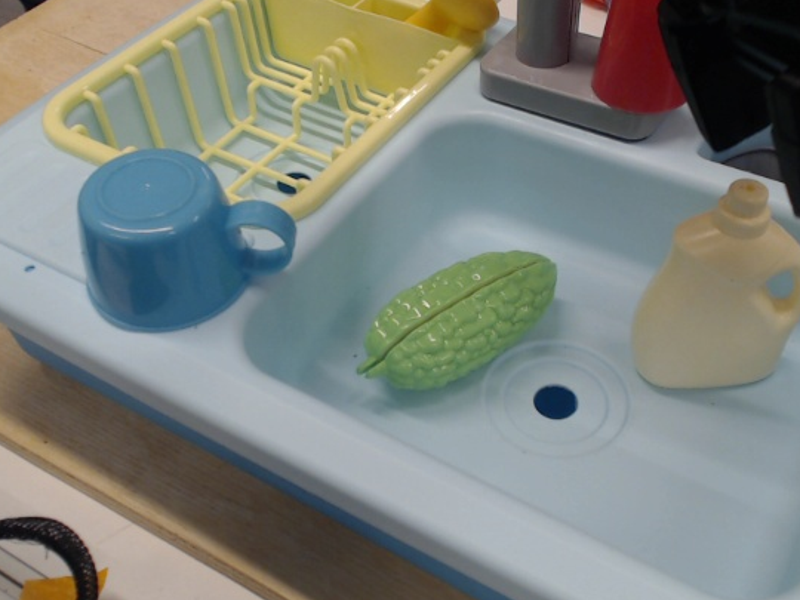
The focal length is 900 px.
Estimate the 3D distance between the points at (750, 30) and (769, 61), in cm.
1.8
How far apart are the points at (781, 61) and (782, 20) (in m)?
0.021
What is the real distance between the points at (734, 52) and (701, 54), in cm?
1.7
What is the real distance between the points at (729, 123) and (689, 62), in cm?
3.0
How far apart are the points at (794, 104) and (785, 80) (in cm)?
0.7
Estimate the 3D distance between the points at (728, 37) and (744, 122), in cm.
4.4
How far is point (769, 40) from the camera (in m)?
0.261
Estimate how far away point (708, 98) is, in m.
0.302
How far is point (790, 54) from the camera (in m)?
0.252
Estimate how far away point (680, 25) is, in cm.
28.9
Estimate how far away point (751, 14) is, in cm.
24.0
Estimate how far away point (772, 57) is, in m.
0.254
